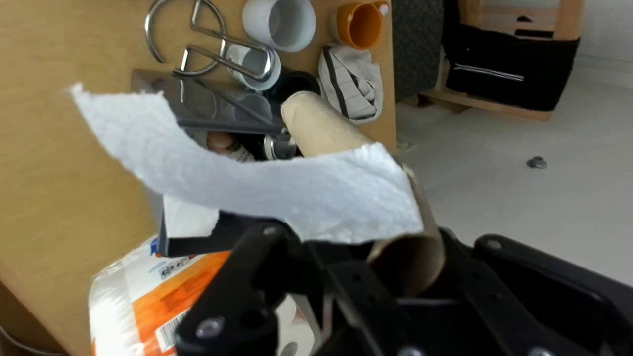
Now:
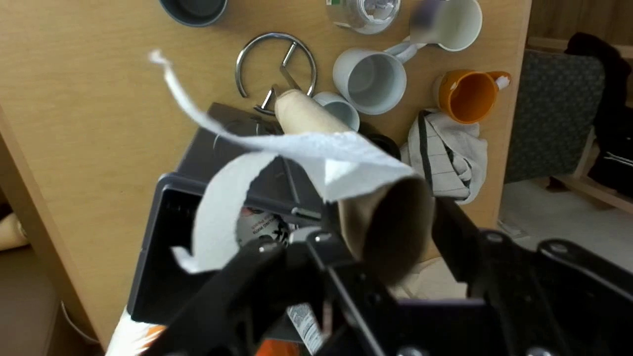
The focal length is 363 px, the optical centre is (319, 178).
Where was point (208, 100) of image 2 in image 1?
[126, 67]
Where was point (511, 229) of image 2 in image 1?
[400, 144]
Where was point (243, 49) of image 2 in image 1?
[149, 13]
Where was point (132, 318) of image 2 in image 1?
[169, 251]
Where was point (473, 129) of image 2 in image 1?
[367, 56]
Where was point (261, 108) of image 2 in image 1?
[181, 70]
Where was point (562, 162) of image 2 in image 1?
[426, 79]
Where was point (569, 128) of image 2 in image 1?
[426, 49]
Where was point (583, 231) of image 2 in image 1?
[450, 131]
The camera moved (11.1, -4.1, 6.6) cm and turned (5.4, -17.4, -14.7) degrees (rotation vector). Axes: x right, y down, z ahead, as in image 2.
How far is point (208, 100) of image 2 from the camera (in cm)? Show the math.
In image 1: (126, 67)
Lens distortion: small
With the camera's turn undone = (126, 67) rotated by (-5.4, 17.4, 14.7) degrees = (278, 85)
Disparity in x = 278 − 208 = 70 px
Pixels from centre = 278 − 319 = -41 px
Depth = (focal length × move right − pixels from centre × move ahead) ÷ disparity = (363 × 11.1 − (-41) × 6.6) ÷ 70 = (4029.3 − (-270.6)) ÷ 70 = 4299.9 ÷ 70 = 61.4 cm
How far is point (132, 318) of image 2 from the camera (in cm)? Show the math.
In image 1: (169, 251)
Lens distortion: small
With the camera's turn undone = (169, 251) rotated by (-5.4, 17.4, 14.7) degrees = (268, 255)
Disparity in x = 268 − 132 = 136 px
Pixels from centre = 268 − 319 = -51 px
Depth = (focal length × move right − pixels from centre × move ahead) ÷ disparity = (363 × 11.1 − (-51) × 6.6) ÷ 136 = (4029.3 − (-336.6)) ÷ 136 = 4365.9 ÷ 136 = 32.1 cm
